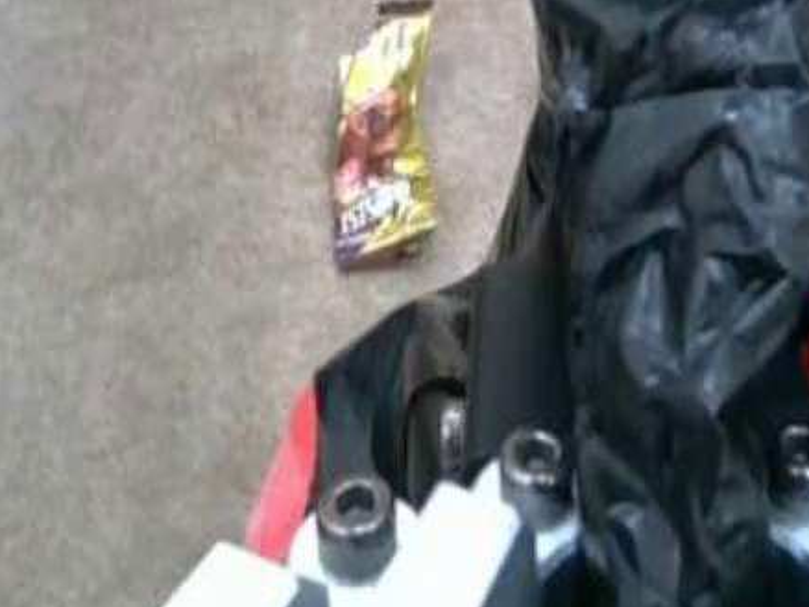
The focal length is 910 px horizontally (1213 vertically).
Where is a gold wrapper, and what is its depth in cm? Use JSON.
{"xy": [383, 135], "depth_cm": 67.9}
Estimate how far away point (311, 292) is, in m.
0.608
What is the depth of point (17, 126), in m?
0.637
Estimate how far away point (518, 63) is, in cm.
78.0
